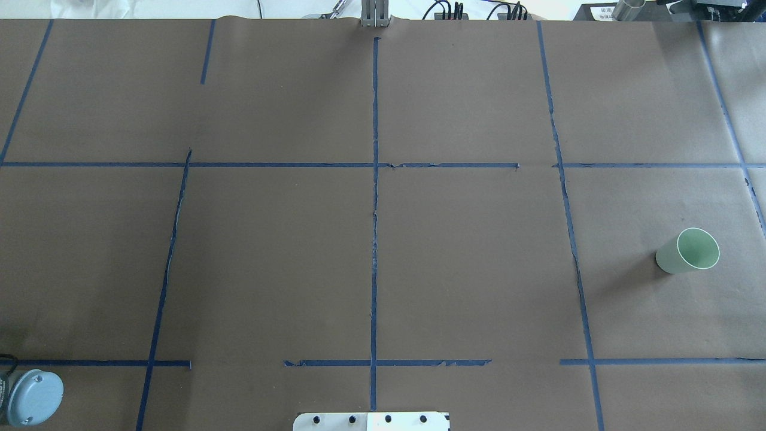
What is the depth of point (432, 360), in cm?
76.0
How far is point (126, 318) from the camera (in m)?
0.78
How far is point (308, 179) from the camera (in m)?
0.89
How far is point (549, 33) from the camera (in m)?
1.03
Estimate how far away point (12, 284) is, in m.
0.79
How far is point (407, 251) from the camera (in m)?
0.83
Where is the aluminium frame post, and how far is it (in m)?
(374, 13), 0.989 m
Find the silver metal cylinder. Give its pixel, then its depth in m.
(624, 10), 1.076 m
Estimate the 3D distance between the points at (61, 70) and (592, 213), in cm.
124.4
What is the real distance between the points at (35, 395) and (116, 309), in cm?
20.5
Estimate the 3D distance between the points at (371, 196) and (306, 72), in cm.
35.5
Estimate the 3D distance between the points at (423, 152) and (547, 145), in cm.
27.6
